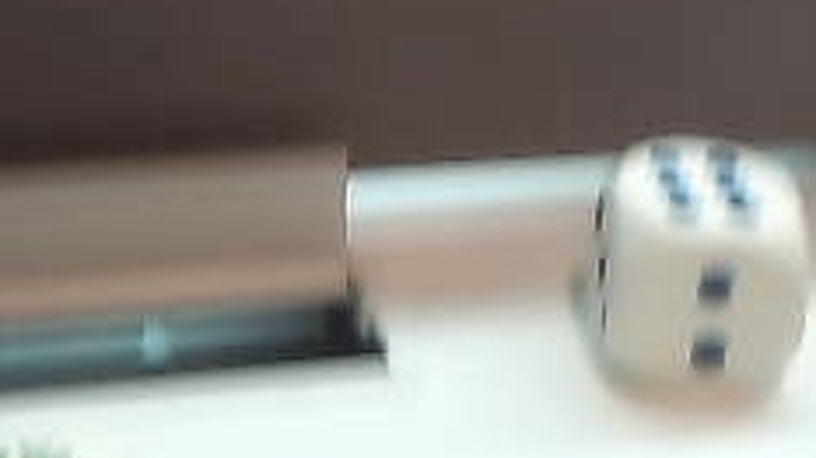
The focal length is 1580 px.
In reality, the die at column 691, row 277 is 9.0 centimeters wide.
The die at column 691, row 277 sits 67.3 centimeters from the camera.
